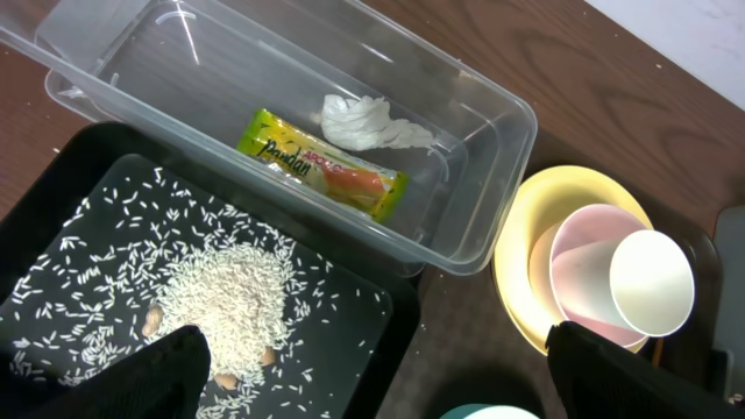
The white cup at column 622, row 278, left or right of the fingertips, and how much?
18.0 centimeters right
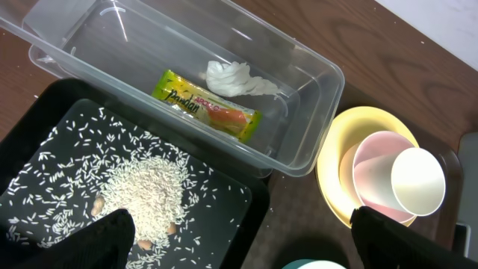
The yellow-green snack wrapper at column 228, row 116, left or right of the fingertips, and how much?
1.6 centimeters left
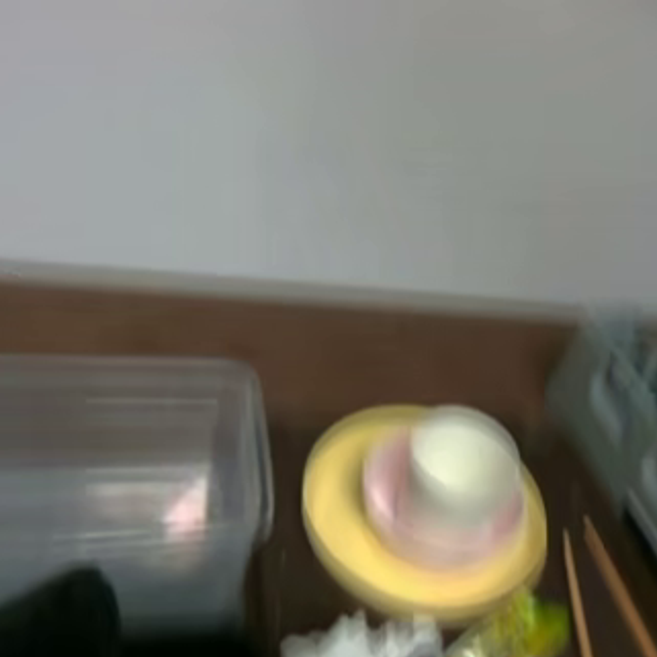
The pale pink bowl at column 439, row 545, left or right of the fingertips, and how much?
1.3 centimeters right
